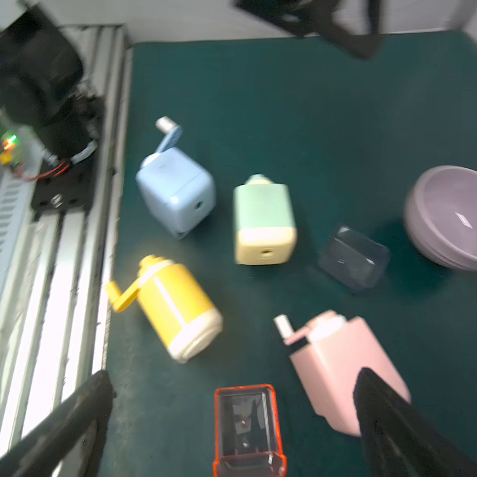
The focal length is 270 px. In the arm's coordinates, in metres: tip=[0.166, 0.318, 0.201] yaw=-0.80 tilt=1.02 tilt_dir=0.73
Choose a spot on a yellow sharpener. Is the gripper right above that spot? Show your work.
Yellow sharpener: pixel (180, 310)
Where the gripper would land: (215, 400)
Offset right in the image ≈ -0.033 m
Offset up in the image ≈ 0.057 m
Image right, in the arm's axes = (cos(yaw), sin(yaw)) = (cos(-0.80), sin(-0.80)) = (0.697, -0.717)
Image up, in the arm's axes = (-sin(yaw), cos(yaw)) = (0.717, 0.697)
Move = offset right × image right + offset up × image up = -0.033 × (0.697, -0.717) + 0.057 × (0.717, 0.697) = (0.018, 0.063) m
Target = tip + move = (0.166, 0.318) + (0.018, 0.063) = (0.184, 0.381) m
Length of the move = √(0.018² + 0.063²) = 0.066 m
Lined up (within 0.02 m)? 0.066 ≥ 0.02, so no
